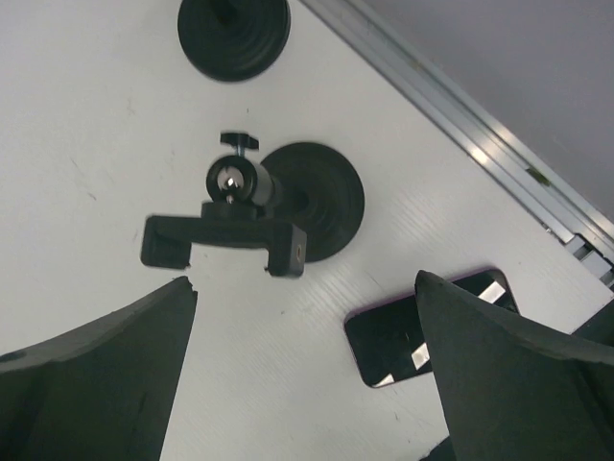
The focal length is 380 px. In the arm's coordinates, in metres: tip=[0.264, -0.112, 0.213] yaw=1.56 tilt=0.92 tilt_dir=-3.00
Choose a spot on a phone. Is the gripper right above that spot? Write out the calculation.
Phone: at (385, 333)
Where the gripper would land: (351, 258)
Offset right in the image ≈ 0.031 m
Offset up in the image ≈ -0.068 m
Image right, in the arm's axes = (cos(yaw), sin(yaw)) = (cos(1.56), sin(1.56)) = (0.011, 1.000)
Image up, in the arm's axes = (-sin(yaw), cos(yaw)) = (-1.000, 0.011)
Move = offset right × image right + offset up × image up = 0.031 × (0.011, 1.000) + (-0.068) × (-1.000, 0.011) = (0.068, 0.030) m
New position = tip + move = (0.264, -0.112) + (0.068, 0.030) = (0.332, -0.082) m
Length of the move = √(0.068² + 0.030²) = 0.074 m
Lined up (within 0.02 m)? 0.074 ≥ 0.02, so no
